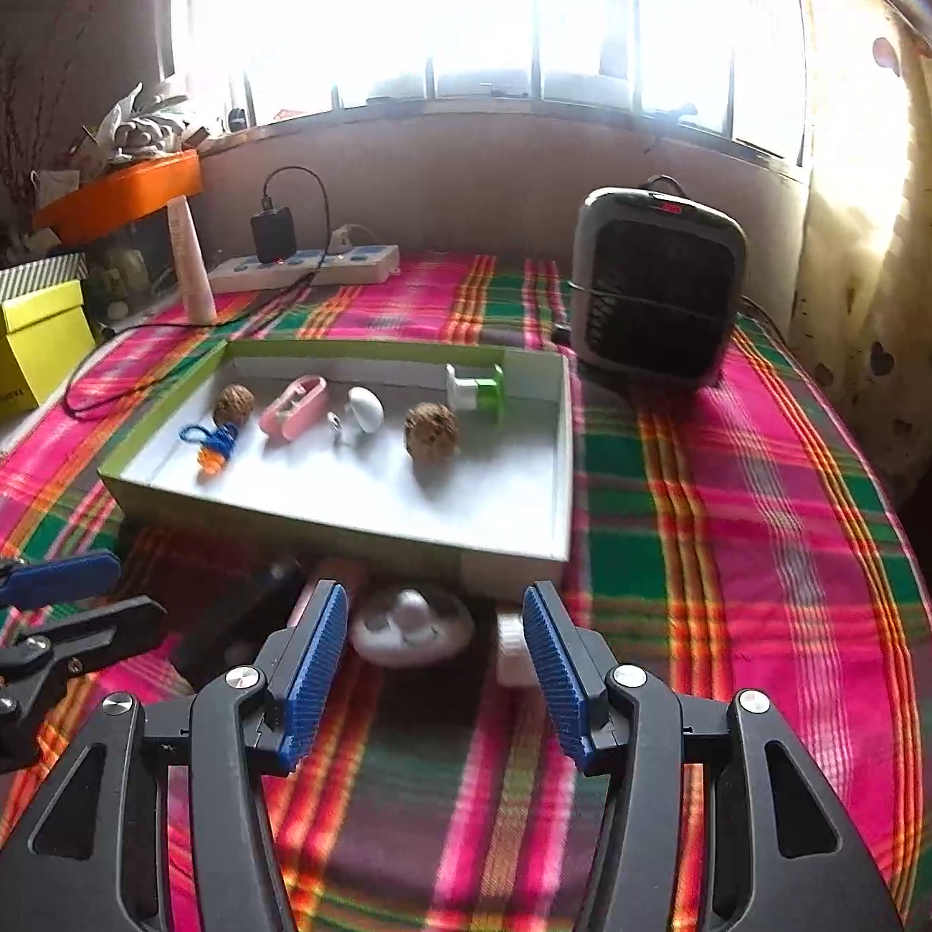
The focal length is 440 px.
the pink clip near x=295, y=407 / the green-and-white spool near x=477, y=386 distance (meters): 0.11
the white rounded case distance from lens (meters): 0.15
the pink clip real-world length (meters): 0.05
